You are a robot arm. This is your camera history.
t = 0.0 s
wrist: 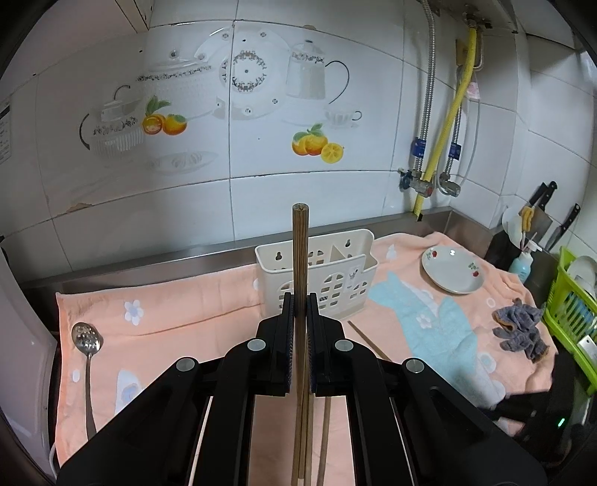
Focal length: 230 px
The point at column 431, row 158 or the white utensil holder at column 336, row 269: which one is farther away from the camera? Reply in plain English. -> Comparing the point at column 431, row 158 with the white utensil holder at column 336, row 269, the object at greater depth is the point at column 431, row 158.
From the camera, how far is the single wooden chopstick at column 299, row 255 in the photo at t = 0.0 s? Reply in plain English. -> From the lens, the single wooden chopstick at column 299, row 255 in the photo at t = 0.0 s is about 4.4 inches away.
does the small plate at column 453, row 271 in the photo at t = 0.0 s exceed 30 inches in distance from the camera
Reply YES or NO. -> NO
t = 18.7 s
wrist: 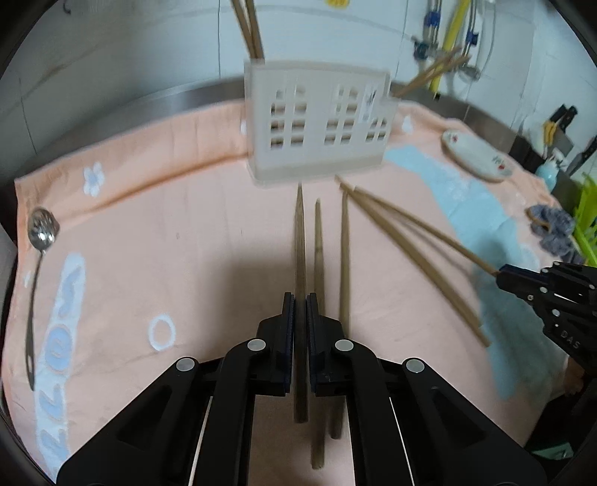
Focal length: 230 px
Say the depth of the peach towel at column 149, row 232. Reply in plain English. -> The distance between the lens and the peach towel at column 149, row 232 is 8.0 inches.
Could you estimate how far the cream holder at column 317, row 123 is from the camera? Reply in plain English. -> In camera coordinates, the cream holder at column 317, row 123 has a depth of 8.8 inches.
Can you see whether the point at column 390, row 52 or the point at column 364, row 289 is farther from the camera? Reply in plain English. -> Between the point at column 390, row 52 and the point at column 364, row 289, the object deeper in the scene is the point at column 390, row 52.
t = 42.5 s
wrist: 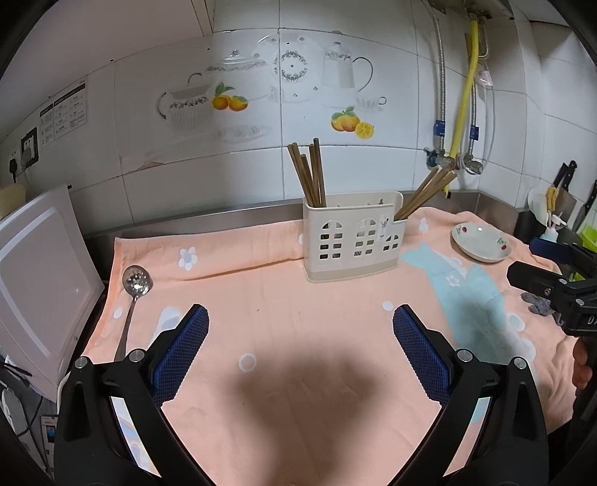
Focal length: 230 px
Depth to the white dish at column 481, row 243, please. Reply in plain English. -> The white dish at column 481, row 243 sits 19.1 inches from the camera.
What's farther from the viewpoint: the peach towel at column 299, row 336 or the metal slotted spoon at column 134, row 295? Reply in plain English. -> In terms of distance to the camera, between the peach towel at column 299, row 336 and the metal slotted spoon at column 134, row 295 the larger belongs to the metal slotted spoon.
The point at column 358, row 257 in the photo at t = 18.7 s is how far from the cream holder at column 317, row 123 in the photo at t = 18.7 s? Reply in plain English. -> The cream holder at column 317, row 123 in the photo at t = 18.7 s and the point at column 358, row 257 in the photo at t = 18.7 s are 5.7 inches apart.
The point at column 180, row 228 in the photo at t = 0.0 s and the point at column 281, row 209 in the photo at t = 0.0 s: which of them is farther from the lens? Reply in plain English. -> Comparing how far the point at column 180, row 228 in the photo at t = 0.0 s and the point at column 281, row 209 in the photo at t = 0.0 s are from the camera, the farther is the point at column 281, row 209 in the photo at t = 0.0 s.
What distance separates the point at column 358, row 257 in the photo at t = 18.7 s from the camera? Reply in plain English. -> The point at column 358, row 257 in the photo at t = 18.7 s has a depth from the camera of 7.9 inches.
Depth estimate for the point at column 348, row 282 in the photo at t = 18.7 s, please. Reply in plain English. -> The point at column 348, row 282 in the photo at t = 18.7 s is at a depth of 7.2 inches.
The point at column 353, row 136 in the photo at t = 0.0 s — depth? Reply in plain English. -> The camera is separated from the point at column 353, row 136 in the photo at t = 0.0 s by 14.7 inches.
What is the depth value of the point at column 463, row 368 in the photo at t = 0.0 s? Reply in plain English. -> In camera coordinates, the point at column 463, row 368 in the photo at t = 0.0 s has a depth of 11.0 inches.
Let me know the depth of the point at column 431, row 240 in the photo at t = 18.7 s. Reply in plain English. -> The distance between the camera and the point at column 431, row 240 in the photo at t = 18.7 s comes out to 8.7 inches.
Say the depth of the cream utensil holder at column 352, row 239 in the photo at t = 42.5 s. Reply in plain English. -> The distance between the camera and the cream utensil holder at column 352, row 239 in the photo at t = 42.5 s comes out to 14.9 inches.
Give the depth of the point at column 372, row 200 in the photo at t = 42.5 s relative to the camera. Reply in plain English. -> The depth at the point at column 372, row 200 in the photo at t = 42.5 s is 16.5 inches.
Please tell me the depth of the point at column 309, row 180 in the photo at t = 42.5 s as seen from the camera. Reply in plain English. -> The distance between the camera and the point at column 309, row 180 in the photo at t = 42.5 s comes out to 12.3 inches.
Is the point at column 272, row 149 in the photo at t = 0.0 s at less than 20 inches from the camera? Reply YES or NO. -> YES
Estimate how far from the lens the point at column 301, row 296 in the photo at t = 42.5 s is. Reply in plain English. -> From the lens, the point at column 301, row 296 in the photo at t = 42.5 s is about 14.9 inches away.
